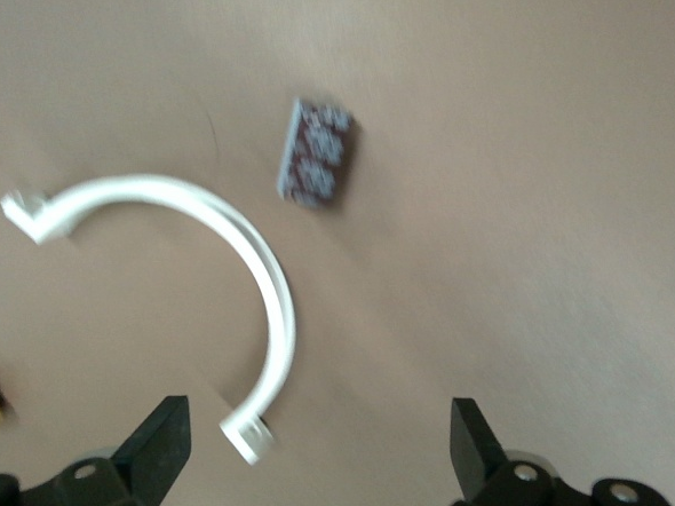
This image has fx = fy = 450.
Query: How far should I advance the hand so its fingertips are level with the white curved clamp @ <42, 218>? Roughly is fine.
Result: Close to 8 cm.
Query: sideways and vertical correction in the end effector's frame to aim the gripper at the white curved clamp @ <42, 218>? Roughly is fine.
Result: It's 15 cm left and 8 cm up.
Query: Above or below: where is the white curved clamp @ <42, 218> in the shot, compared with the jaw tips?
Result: In the shot, the white curved clamp @ <42, 218> is above the jaw tips.
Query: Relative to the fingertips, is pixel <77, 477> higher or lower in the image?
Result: In the image, pixel <77, 477> appears lower than the fingertips.
